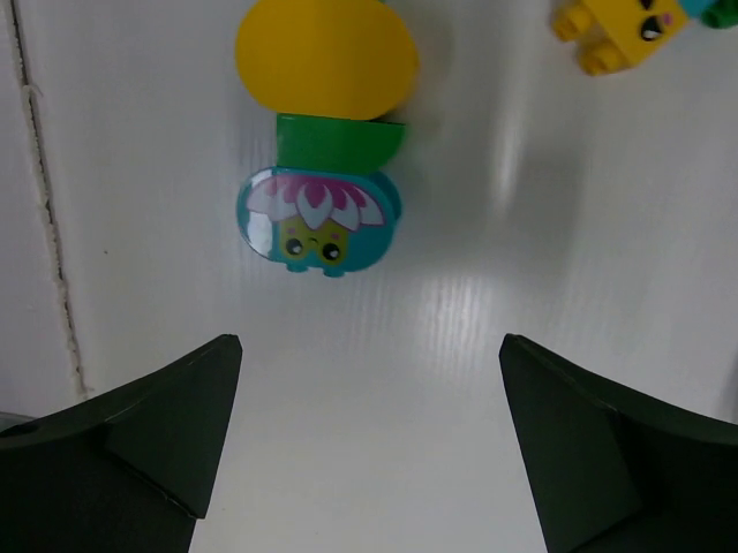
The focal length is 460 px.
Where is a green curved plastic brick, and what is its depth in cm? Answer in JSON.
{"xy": [347, 146], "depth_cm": 16.5}
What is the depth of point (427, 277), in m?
0.21
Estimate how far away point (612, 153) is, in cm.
17.9
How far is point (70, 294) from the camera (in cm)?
23.9
